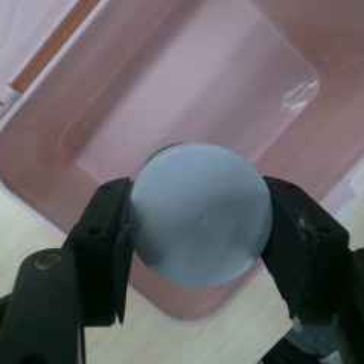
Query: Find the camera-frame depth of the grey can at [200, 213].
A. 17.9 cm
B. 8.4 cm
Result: B.
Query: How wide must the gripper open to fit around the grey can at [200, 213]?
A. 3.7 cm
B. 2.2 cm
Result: A.
